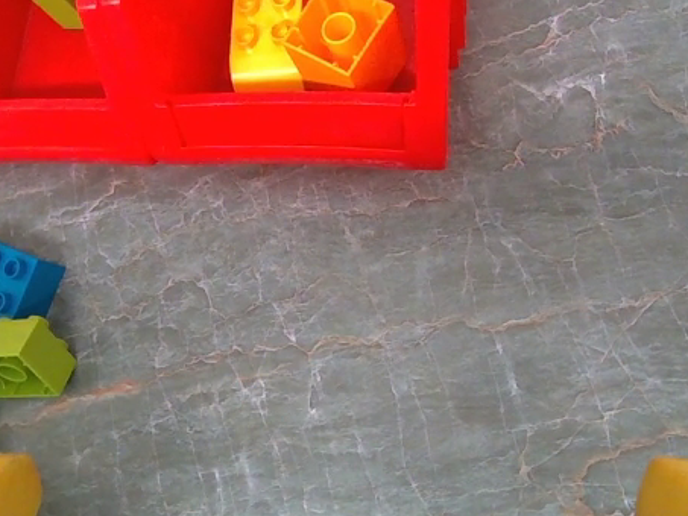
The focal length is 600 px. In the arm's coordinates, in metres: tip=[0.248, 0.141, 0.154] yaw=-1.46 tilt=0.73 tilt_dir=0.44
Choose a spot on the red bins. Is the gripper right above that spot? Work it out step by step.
Red bins: pixel (289, 147)
Where the gripper would land: (444, 436)
Gap right in the image ≈ -0.050 m
Gap up in the image ≈ 0.108 m
Image right, in the arm's axes = (cos(yaw), sin(yaw)) = (cos(-1.46), sin(-1.46)) = (0.111, -0.994)
Image up, in the arm's axes = (-sin(yaw), cos(yaw)) = (0.994, 0.111)
Move = gap right * image right + gap up * image up = -0.050 * (0.111, -0.994) + 0.108 * (0.994, 0.111) = (0.102, 0.062) m
Target = tip + move = (0.248, 0.141) + (0.102, 0.062) = (0.350, 0.203) m
Distance to move = sqrt(0.102^2 + 0.062^2) = 0.119 m
Lined up (within 0.02 m)? 0.119 >= 0.02, so no
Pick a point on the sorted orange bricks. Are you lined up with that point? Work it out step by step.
Sorted orange bricks: pixel (340, 31)
Where the gripper would land: (444, 436)
Gap right in the image ≈ -0.028 m
Gap up in the image ≈ 0.152 m
Image right, in the arm's axes = (cos(yaw), sin(yaw)) = (cos(-1.46), sin(-1.46)) = (0.111, -0.994)
Image up, in the arm's axes = (-sin(yaw), cos(yaw)) = (0.994, 0.111)
Move = gap right * image right + gap up * image up = -0.028 * (0.111, -0.994) + 0.152 * (0.994, 0.111) = (0.148, 0.045) m
Target = tip + move = (0.248, 0.141) + (0.148, 0.045) = (0.396, 0.186) m
Distance to move = sqrt(0.148^2 + 0.045^2) = 0.155 m
Lined up (within 0.02 m)? 0.155 >= 0.02, so no
